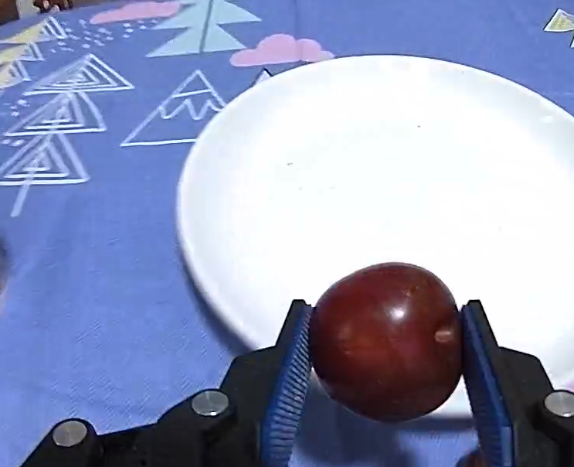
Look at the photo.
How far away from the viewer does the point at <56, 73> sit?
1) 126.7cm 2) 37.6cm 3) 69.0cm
2
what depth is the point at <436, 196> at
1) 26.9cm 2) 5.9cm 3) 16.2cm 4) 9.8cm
1
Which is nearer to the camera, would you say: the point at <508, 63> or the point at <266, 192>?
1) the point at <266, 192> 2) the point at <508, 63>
1
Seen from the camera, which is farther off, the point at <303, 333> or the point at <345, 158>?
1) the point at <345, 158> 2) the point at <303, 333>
1
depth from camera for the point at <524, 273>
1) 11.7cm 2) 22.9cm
2
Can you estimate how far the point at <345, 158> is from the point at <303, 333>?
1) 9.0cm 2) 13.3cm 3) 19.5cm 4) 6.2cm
3
